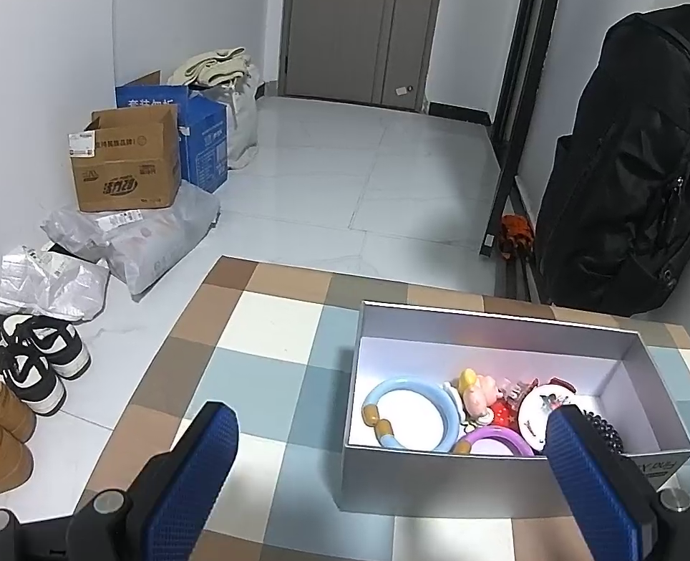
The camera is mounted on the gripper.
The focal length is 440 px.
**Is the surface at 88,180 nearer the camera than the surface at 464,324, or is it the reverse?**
The surface at 464,324.

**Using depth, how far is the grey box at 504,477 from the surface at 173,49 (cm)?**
165.2 centimetres.

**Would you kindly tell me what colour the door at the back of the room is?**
The door is grey.

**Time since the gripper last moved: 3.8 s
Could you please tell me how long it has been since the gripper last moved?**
3.8 s

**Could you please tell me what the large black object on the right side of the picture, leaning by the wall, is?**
A backpack

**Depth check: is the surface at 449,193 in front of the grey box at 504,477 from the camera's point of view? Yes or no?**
No.

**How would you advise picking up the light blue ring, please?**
Grip its rim gently

